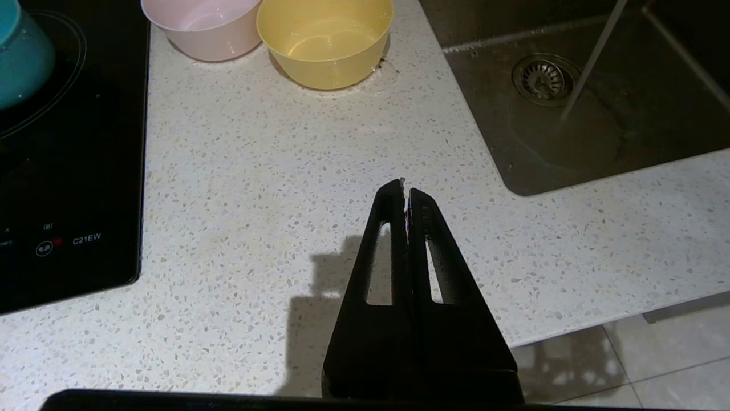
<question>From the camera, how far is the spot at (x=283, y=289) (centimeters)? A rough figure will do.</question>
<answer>27 cm</answer>
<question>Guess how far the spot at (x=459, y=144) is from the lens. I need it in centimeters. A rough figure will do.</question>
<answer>32 cm</answer>
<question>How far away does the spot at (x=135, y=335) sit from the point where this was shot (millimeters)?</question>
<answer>261 mm</answer>
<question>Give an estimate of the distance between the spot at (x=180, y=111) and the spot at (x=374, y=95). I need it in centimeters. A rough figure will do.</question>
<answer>18 cm</answer>
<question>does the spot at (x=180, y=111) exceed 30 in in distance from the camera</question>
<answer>No</answer>
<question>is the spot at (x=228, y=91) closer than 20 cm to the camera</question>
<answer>No</answer>
